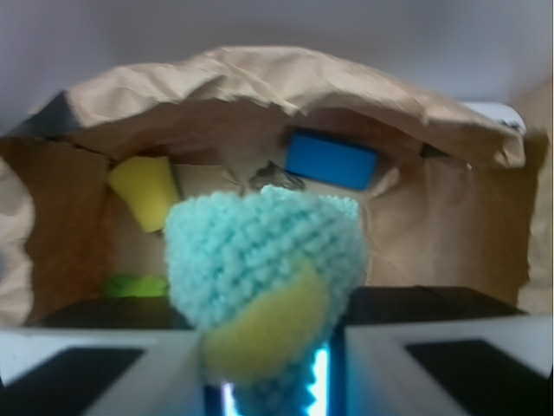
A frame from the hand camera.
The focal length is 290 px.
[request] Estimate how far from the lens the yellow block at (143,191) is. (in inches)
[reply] about 7.8 in
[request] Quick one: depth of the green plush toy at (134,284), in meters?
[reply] about 0.197 m
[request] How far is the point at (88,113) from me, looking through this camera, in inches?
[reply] about 5.8 in
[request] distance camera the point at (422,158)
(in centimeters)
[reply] about 21.6 cm
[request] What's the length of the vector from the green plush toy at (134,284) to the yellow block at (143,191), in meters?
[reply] about 0.066 m
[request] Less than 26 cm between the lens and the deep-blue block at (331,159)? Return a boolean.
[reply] true
